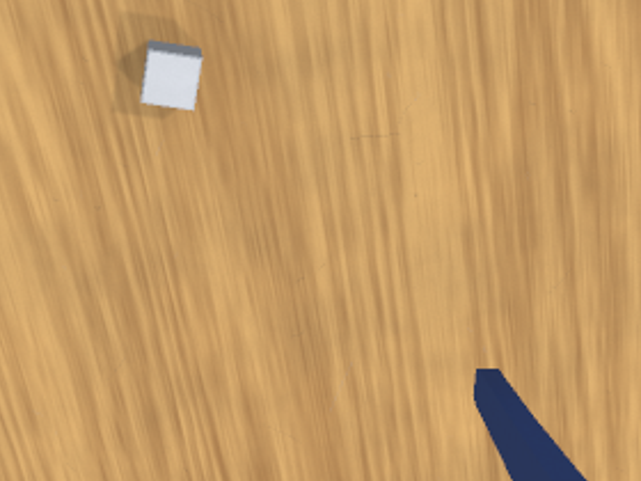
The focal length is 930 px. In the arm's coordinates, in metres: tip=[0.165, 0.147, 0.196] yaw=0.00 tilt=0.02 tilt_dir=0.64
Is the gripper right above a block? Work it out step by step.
Block: pixel (170, 74)
Spot straight below the gripper: (173, 55)
Error right in the picture: about -0.001 m
Error up in the picture: about -0.008 m
Picture right, in the arm's axes = (cos(yaw), sin(yaw)) = (cos(0.00), sin(0.00)) = (1.000, 0.000)
Picture up, in the arm's axes = (-sin(yaw), cos(yaw)) = (0.000, 1.000)
Move = error right * picture right + error up * picture up = -0.001 * (1.000, 0.000) + (-0.008) * (0.000, 1.000) = (-0.001, -0.008) m
Target = tip + move = (0.165, 0.147) + (-0.001, -0.008) = (0.164, 0.139) m
Length of the move = sqrt((-0.001)^2 + (-0.008)^2) = 0.008 m
Lined up (within 0.02 m)? 0.008 < 0.02, so yes
